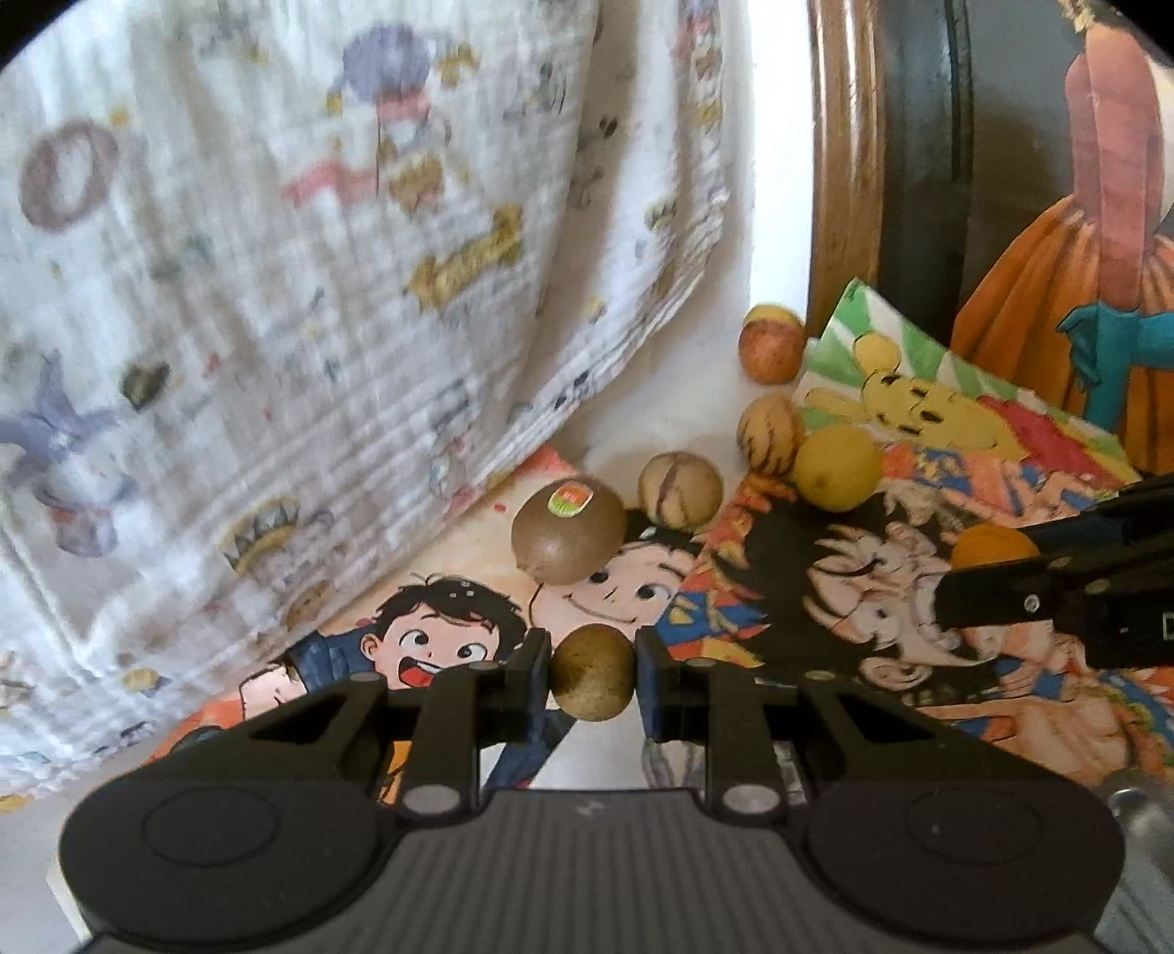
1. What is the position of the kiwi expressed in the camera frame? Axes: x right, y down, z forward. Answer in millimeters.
(-11, 9, 265)
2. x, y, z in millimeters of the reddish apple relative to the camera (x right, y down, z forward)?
(164, -145, 467)
